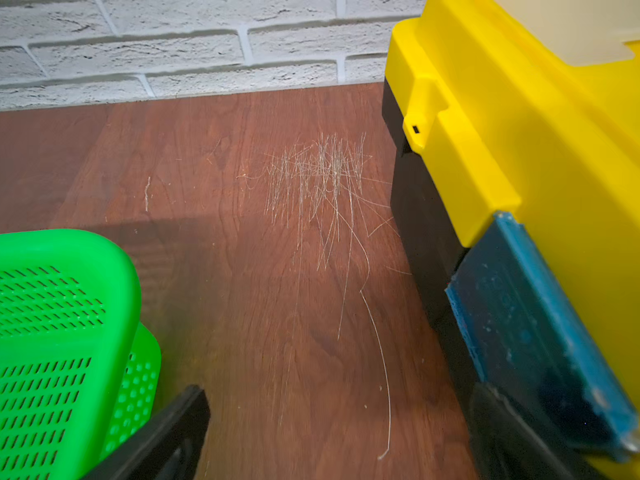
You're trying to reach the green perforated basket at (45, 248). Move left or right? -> Left
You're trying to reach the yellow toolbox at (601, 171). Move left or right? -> Right
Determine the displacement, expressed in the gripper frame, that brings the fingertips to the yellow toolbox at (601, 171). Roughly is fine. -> Right: 0.07 m; up: 0.07 m; forward: 0.01 m
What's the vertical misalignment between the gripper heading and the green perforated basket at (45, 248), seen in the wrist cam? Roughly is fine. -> Up: 0.01 m
